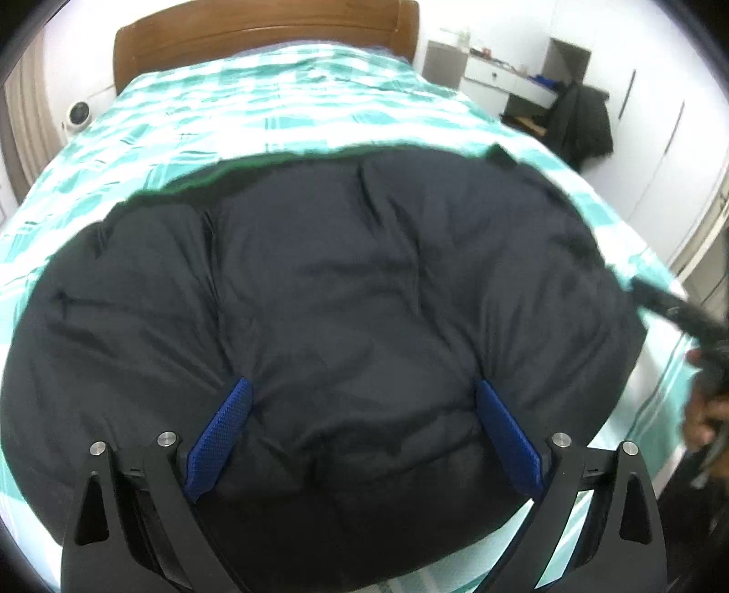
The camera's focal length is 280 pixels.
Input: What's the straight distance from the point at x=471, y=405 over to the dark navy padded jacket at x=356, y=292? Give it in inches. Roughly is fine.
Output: 3 inches
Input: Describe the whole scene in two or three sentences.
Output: A dark, puffy padded item lies on a bed covered with a green-and-white checked sheet, with two black grippers with blue pads at the near edge. A wooden headboard stands at the far end of the bed, and a white desk and tall white cabinets are off to the right. Part of a hand holding a black device shows at the right edge.
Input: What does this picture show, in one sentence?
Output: It shows a dark padded item on a bed in a bedroom, with a pair of black grippers reaching in from the near edge.
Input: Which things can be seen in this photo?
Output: A bed with a checked sheet and wooden headboard, a dark puffy padded item, black grippers with blue pads, a white desk, white cabinets, a dark garment and part of a hand.
